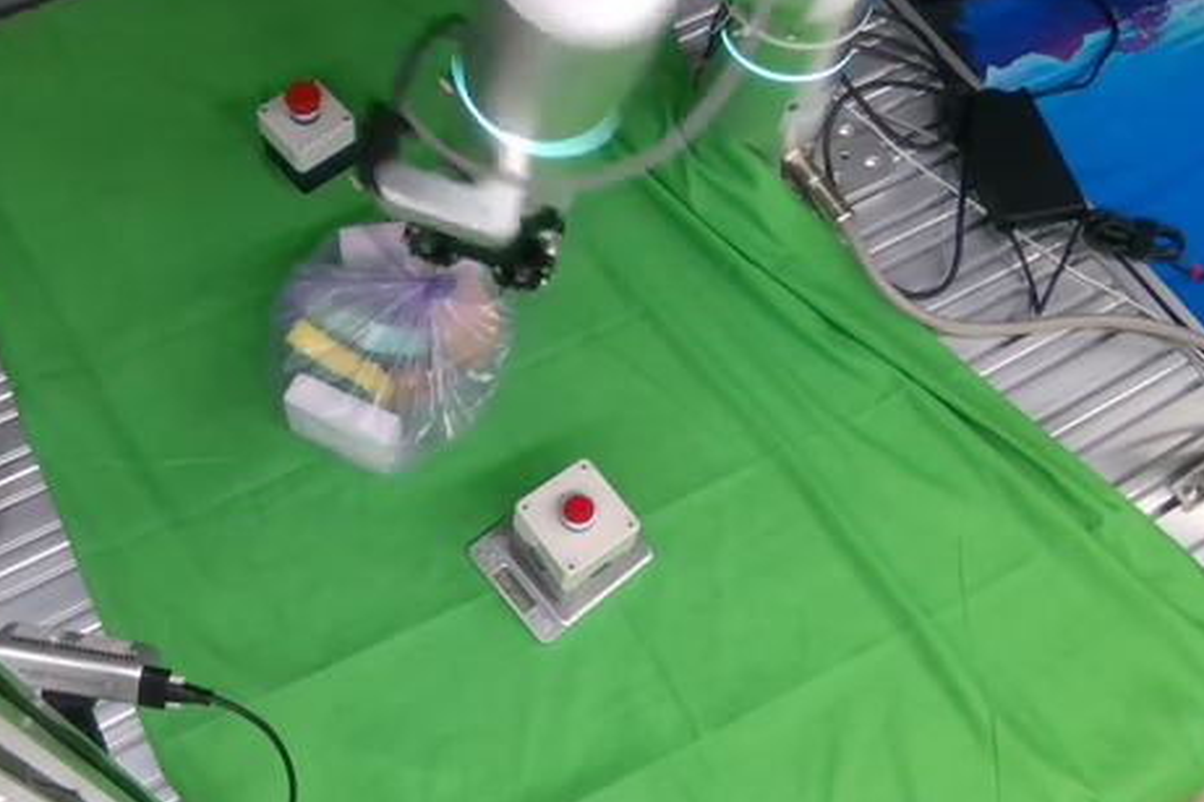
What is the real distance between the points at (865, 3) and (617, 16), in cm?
55.9
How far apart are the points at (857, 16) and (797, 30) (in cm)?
5.3
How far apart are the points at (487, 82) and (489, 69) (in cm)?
1.2
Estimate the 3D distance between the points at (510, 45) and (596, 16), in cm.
5.9
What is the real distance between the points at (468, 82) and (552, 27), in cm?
10.7
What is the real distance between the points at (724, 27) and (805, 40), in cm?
8.8
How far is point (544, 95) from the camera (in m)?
0.61
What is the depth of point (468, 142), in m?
0.70
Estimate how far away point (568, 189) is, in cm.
73.7
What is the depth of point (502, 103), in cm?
63.7
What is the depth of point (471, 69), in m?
0.65
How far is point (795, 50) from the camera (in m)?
1.05
